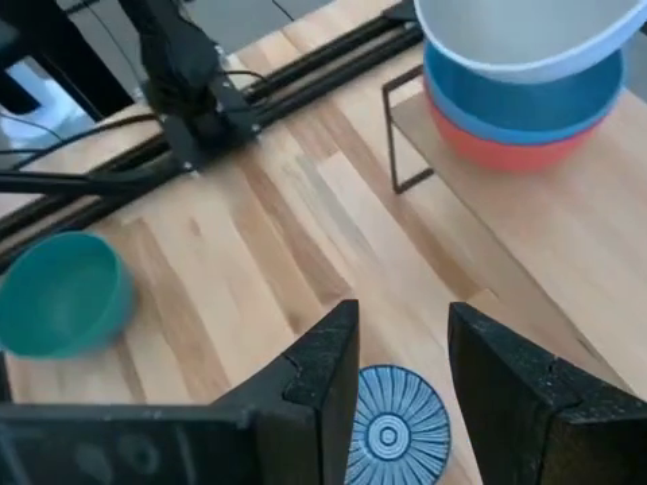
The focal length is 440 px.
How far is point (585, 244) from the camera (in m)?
0.36
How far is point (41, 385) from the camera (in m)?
0.51
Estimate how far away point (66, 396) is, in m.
0.50
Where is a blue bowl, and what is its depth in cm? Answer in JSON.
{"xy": [535, 99], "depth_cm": 33.5}
